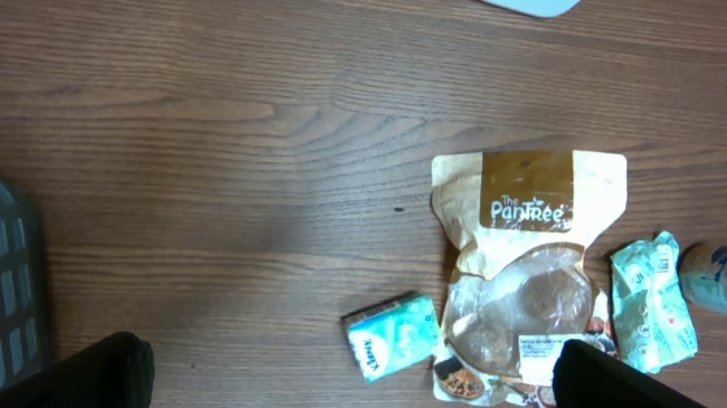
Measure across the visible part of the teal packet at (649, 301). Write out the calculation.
Actual size ≈ 11.8 cm
Edge pixels: (637, 241), (662, 367)
Size in pixels = √((662 − 637)² + (367 − 241)²) = 128 px
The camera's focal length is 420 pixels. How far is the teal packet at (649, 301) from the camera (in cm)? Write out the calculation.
Depth = focal length × actual size / size in pixels = 420 × 11.8 / 128 = 38.7 cm
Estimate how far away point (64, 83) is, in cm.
32.1
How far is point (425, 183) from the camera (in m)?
0.375
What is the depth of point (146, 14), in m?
0.329
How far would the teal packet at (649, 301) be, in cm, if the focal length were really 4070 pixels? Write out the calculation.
Depth = focal length × actual size / size in pixels = 4070 × 11.8 / 128 = 375.2 cm
